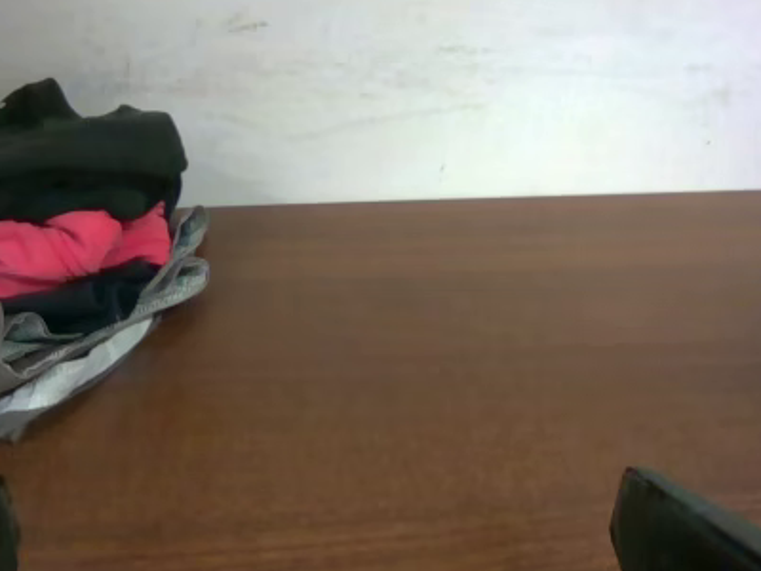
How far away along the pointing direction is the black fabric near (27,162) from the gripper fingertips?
Roughly 29.4 centimeters.

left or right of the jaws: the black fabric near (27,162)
Left.

